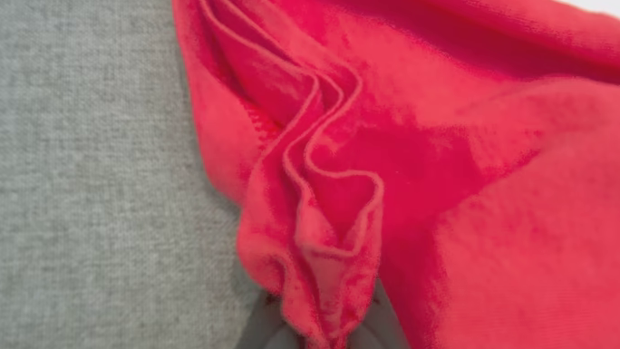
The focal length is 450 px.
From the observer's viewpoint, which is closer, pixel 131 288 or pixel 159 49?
pixel 131 288

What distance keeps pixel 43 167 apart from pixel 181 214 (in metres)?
0.030

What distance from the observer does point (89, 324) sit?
77 millimetres

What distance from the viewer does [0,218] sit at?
0.273 ft

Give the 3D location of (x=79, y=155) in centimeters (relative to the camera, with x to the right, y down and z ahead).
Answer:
(-4.8, -0.4, 9.2)

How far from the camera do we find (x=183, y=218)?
0.089 m

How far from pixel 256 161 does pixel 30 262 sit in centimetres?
4.7

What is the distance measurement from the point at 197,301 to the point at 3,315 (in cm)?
3.4

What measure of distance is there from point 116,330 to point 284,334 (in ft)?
0.104

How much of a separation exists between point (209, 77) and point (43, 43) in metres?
0.040

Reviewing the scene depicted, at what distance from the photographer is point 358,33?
0.119 metres

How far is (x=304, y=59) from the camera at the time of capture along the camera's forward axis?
106mm

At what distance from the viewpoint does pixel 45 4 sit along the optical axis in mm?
110

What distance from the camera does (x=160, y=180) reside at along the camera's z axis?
92 mm

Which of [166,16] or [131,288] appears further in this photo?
[166,16]

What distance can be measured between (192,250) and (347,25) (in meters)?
0.072

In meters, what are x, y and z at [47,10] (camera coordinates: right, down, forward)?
(-0.064, -0.040, 0.109)

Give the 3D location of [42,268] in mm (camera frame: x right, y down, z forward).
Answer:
(-50, 18, 80)

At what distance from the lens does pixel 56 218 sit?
0.279ft

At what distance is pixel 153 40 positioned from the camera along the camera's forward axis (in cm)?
10.9
